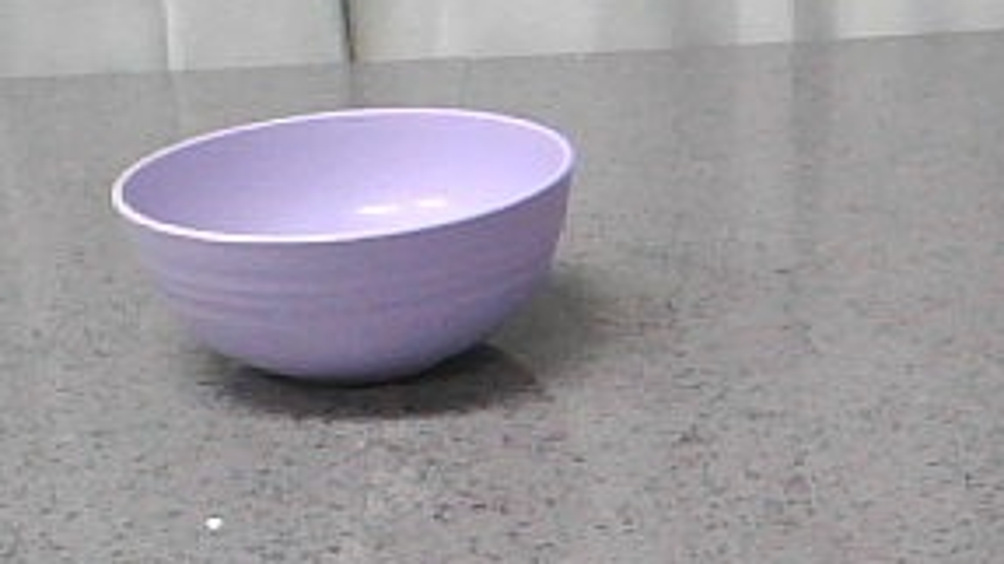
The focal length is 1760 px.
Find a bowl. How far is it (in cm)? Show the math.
Pixel: (327, 243)
Endpoints: (134, 245), (554, 245)
Size in pixels = 554 − 134 = 420 px
Actual size ≈ 11.3 cm
Depth = focal length × actual size / size in pixels = 1760 × 11.3 / 420 = 47.4 cm
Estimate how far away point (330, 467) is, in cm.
45.6
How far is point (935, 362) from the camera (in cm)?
50.6
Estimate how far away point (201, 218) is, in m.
0.538
